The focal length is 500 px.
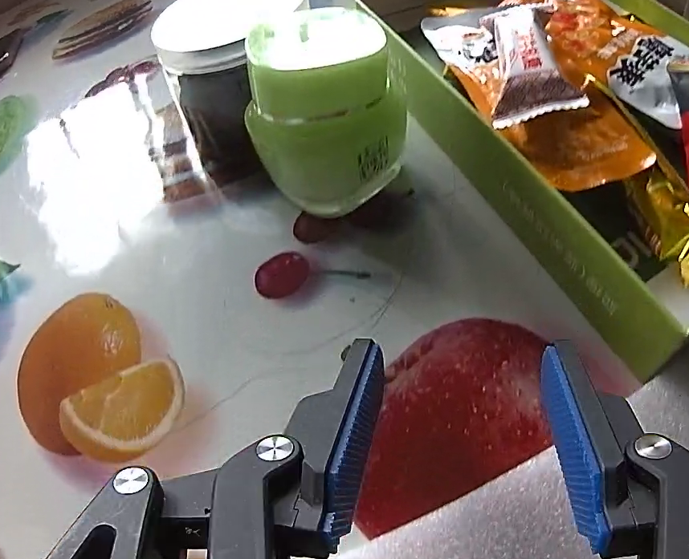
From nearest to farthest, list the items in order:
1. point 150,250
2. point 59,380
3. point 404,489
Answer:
point 404,489, point 59,380, point 150,250

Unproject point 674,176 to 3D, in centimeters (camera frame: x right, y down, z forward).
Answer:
(11.6, -3.5, 14.5)

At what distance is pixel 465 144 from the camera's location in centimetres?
17.6

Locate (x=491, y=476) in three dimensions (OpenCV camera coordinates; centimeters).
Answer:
(4.0, 5.8, 13.1)

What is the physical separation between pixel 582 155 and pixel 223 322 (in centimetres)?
13.9

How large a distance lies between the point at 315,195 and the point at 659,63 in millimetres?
165

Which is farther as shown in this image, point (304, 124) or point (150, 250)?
point (150, 250)

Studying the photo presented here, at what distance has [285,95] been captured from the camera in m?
0.14

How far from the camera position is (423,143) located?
0.664 feet

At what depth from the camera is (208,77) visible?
0.17 metres

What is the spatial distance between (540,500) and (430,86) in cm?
15.1

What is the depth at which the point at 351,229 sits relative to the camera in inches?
7.24

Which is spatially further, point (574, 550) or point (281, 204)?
point (281, 204)

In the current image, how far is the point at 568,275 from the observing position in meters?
0.15

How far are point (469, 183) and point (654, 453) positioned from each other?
0.455 ft

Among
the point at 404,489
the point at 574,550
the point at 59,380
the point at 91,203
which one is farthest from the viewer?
the point at 91,203

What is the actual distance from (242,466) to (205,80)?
0.483 feet

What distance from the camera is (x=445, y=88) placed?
0.17 meters

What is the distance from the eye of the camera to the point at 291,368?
15.8 cm

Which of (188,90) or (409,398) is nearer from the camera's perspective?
(409,398)

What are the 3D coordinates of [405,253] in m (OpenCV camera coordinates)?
(0.022, -0.009, 0.175)

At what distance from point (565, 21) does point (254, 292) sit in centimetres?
19.2

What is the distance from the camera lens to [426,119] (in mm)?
198
